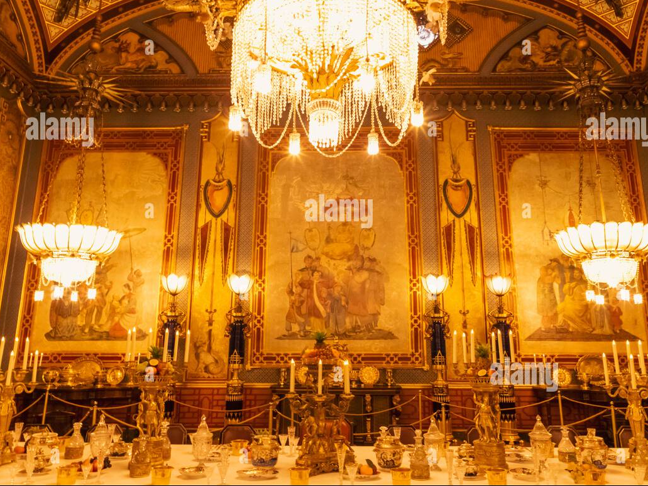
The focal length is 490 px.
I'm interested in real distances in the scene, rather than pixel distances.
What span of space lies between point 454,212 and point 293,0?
5.90 metres

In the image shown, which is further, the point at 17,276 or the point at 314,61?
the point at 17,276

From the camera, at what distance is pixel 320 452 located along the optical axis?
360 cm

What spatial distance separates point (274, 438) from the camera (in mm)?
3888

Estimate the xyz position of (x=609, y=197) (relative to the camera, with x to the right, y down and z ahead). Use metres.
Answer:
(5.77, -0.93, 9.66)

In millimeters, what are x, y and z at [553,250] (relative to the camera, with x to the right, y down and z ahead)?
(4524, 150, 9451)

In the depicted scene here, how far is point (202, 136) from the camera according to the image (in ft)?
33.8

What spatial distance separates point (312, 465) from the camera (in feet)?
11.5

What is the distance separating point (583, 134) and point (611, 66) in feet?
5.20

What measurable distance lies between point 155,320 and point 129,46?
5770 millimetres

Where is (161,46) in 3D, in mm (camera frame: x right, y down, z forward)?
(-3434, -4162, 10421)

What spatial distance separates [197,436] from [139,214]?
6.93 metres

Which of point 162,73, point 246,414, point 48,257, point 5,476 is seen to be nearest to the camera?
point 5,476

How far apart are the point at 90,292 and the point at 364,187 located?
5.48 metres

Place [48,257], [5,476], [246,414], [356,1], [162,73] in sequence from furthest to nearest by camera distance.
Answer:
1. [162,73]
2. [246,414]
3. [48,257]
4. [356,1]
5. [5,476]

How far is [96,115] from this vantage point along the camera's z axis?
408 inches

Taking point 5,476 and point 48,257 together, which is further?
point 48,257

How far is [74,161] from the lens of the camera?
10259 mm

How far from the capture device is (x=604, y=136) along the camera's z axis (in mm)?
9809

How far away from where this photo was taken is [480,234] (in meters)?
9.61

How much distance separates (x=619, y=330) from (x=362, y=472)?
25.1ft

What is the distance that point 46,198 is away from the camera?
9.64 metres
